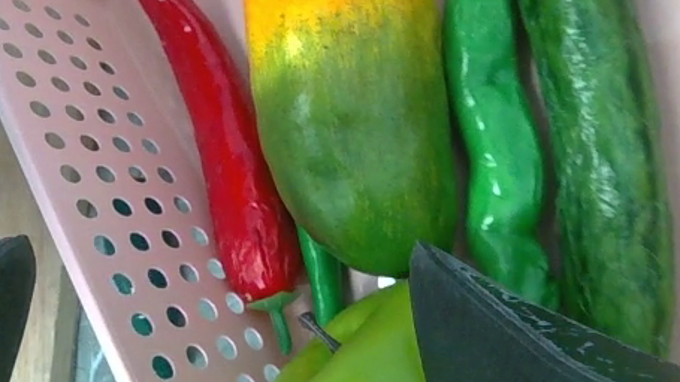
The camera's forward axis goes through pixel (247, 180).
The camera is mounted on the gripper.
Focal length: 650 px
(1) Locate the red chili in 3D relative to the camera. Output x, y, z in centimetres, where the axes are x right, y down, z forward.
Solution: (-1.3, -2.4, 24.8)
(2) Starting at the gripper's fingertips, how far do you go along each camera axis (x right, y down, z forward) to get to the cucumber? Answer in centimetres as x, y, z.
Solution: (9.4, -4.6, 2.1)
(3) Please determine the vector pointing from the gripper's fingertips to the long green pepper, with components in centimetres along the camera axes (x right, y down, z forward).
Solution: (7.9, -4.1, 4.5)
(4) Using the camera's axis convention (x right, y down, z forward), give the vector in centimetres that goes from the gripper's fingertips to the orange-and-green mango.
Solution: (3.4, -4.3, 3.0)
